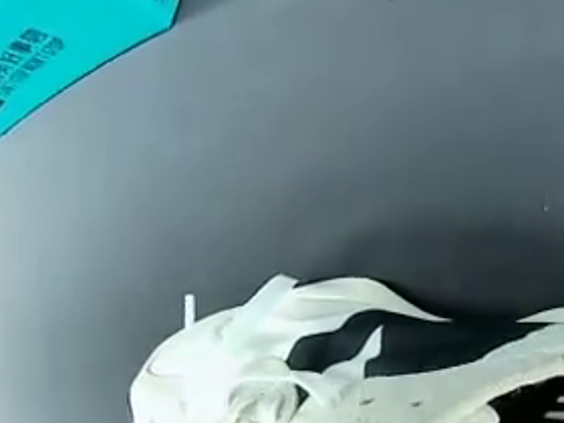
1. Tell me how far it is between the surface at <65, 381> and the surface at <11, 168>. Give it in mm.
Best guess: 278 mm.
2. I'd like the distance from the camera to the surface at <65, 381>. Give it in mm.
Roughly 329 mm.
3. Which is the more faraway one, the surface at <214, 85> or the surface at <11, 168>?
That's the surface at <11, 168>.
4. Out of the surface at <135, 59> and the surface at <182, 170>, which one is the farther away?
That would be the surface at <135, 59>.
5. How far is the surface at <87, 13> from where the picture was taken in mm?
Approximately 282 mm.
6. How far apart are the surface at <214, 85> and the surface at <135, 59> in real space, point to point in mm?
About 109 mm.
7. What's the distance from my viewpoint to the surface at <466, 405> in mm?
79 mm from the camera.
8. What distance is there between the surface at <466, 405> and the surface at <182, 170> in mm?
It's about 234 mm.
